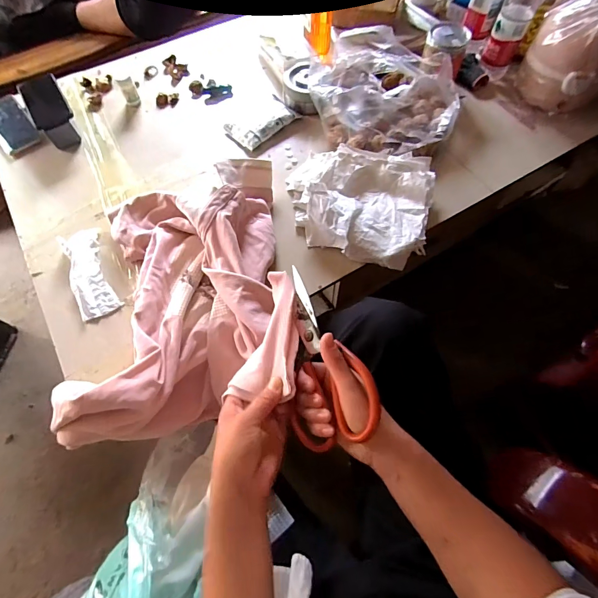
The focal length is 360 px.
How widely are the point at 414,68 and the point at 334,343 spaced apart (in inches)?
26.19

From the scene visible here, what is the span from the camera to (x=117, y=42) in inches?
41.08

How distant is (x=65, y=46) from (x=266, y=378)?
1231 mm

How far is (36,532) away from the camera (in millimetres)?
867

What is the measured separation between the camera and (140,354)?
51.3 cm

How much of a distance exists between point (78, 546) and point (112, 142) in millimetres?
891

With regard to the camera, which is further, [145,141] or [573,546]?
[145,141]

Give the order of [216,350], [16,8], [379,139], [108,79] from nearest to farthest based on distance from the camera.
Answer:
[216,350] < [379,139] < [108,79] < [16,8]

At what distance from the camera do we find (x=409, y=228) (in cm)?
61.0

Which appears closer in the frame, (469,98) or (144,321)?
(144,321)

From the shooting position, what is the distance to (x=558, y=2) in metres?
0.67

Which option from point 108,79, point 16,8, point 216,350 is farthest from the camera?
point 16,8

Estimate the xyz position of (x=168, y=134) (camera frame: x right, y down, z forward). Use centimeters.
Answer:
(-26.8, -33.9, 74.7)

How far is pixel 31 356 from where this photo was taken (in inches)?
39.82

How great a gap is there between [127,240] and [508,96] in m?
0.81

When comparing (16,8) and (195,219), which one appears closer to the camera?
(195,219)

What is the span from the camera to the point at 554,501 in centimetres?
37.8

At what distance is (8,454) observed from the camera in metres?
0.92

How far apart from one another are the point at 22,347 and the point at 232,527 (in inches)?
39.78

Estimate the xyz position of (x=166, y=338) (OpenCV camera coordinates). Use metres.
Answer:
(-0.196, 0.059, 0.537)

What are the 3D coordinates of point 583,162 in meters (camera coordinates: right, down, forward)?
(0.811, -0.389, 1.035)

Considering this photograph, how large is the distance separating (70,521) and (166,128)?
91.7cm

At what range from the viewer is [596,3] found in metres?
0.61
